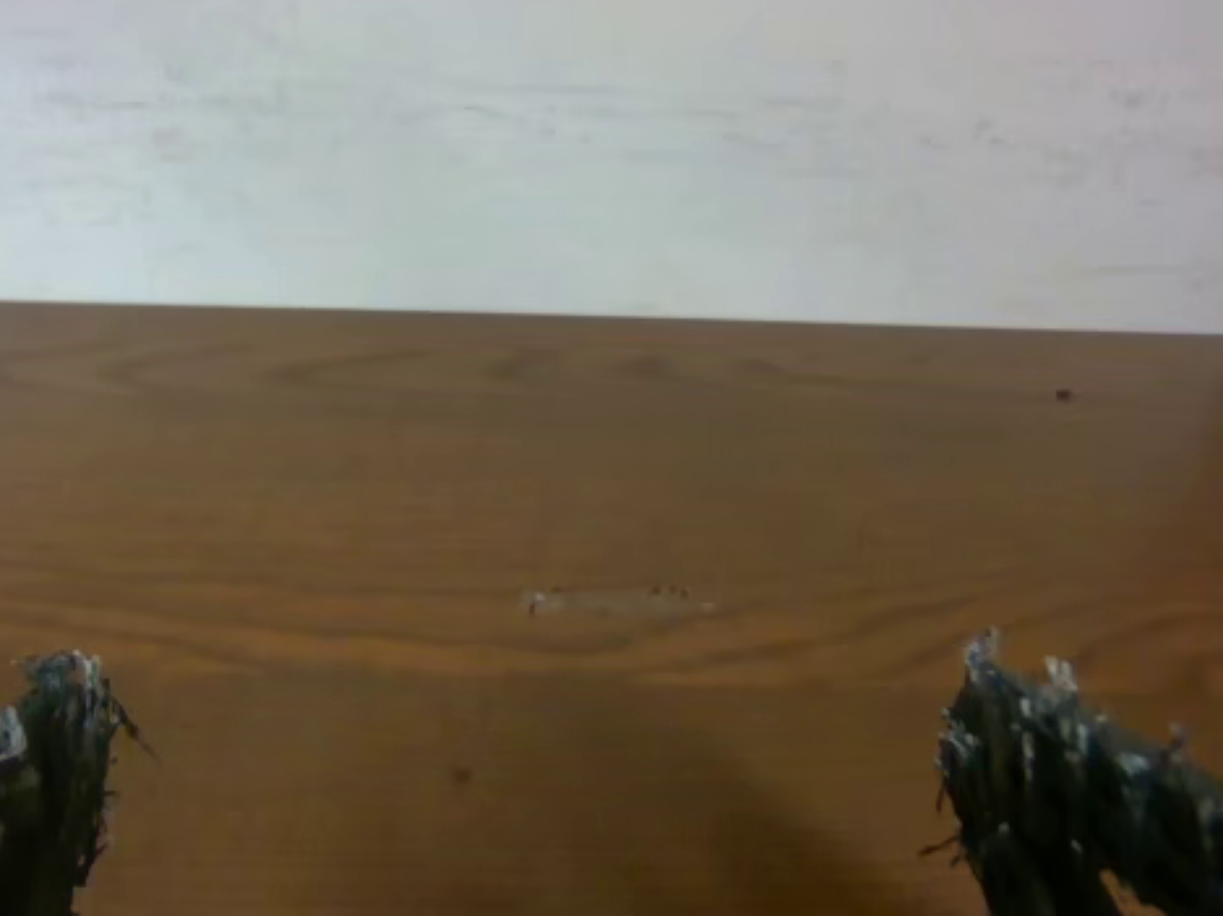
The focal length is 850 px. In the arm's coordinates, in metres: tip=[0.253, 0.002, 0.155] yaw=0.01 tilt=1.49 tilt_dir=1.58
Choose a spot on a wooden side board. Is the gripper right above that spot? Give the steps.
Wooden side board: pixel (249, 499)
Where the gripper would land: below the picture
Error right in the picture ≈ -0.124 m
Error up in the picture ≈ 0.279 m
Picture right, in the arm's axes = (cos(yaw), sin(yaw)) = (cos(0.01), sin(0.01)) = (1.000, 0.010)
Picture up, in the arm's axes = (-sin(yaw), cos(yaw)) = (-0.010, 1.000)
Move = error right × picture right + error up × picture up = -0.124 × (1.000, 0.010) + 0.279 × (-0.010, 1.000) = (-0.127, 0.278) m
Goal = tip + move = (0.253, 0.002) + (-0.127, 0.278) = (0.126, 0.280) m
Length of the move = √((-0.127)² + 0.278²) = 0.306 m
Lined up (within 0.02 m)? 0.306 ≥ 0.02, so no
